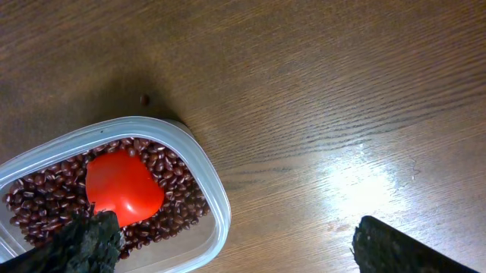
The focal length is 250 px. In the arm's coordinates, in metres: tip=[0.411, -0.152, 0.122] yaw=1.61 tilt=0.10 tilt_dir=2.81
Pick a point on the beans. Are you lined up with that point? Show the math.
Beans: pixel (171, 192)
Going straight down, the gripper lands at: (236, 127)
Offset right in the picture ≈ -0.052 m
Offset up in the picture ≈ -0.040 m
Picture right, in the arm's axes = (cos(yaw), sin(yaw)) = (cos(1.61), sin(1.61)) = (-0.039, 0.999)
Picture up, in the arm's axes = (-sin(yaw), cos(yaw)) = (-0.999, -0.039)
Move = offset right · picture right + offset up · picture up = -0.052 · (-0.039, 0.999) + (-0.040) · (-0.999, -0.039) = (0.042, -0.050) m
New position = tip + move = (0.411, -0.152) + (0.042, -0.050) = (0.453, -0.202) m
Length of the move = √(0.042² + (-0.050)²) = 0.065 m
Lined up (within 0.02 m)? 0.065 ≥ 0.02, so no
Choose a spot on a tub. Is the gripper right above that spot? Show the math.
Tub: pixel (215, 189)
Going straight down, the gripper lands at: (236, 127)
Offset right in the picture ≈ -0.015 m
Offset up in the picture ≈ -0.019 m
Picture right, in the arm's axes = (cos(yaw), sin(yaw)) = (cos(1.61), sin(1.61)) = (-0.039, 0.999)
Picture up, in the arm's axes = (-sin(yaw), cos(yaw)) = (-0.999, -0.039)
Move = offset right · picture right + offset up · picture up = -0.015 · (-0.039, 0.999) + (-0.019) · (-0.999, -0.039) = (0.020, -0.014) m
New position = tip + move = (0.411, -0.152) + (0.020, -0.014) = (0.431, -0.166) m
Length of the move = √(0.020² + (-0.014)²) = 0.024 m
Lined up (within 0.02 m)? 0.024 ≥ 0.02, so no
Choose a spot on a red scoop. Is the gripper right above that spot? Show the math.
Red scoop: pixel (121, 188)
Going straight down, the gripper lands at: (236, 127)
Offset right in the picture ≈ -0.080 m
Offset up in the picture ≈ -0.025 m
Picture right, in the arm's axes = (cos(yaw), sin(yaw)) = (cos(1.61), sin(1.61)) = (-0.039, 0.999)
Picture up, in the arm's axes = (-sin(yaw), cos(yaw)) = (-0.999, -0.039)
Move = offset right · picture right + offset up · picture up = -0.080 · (-0.039, 0.999) + (-0.025) · (-0.999, -0.039) = (0.028, -0.079) m
New position = tip + move = (0.411, -0.152) + (0.028, -0.079) = (0.439, -0.231) m
Length of the move = √(0.028² + (-0.079)²) = 0.084 m
Lined up (within 0.02 m)? 0.084 ≥ 0.02, so no
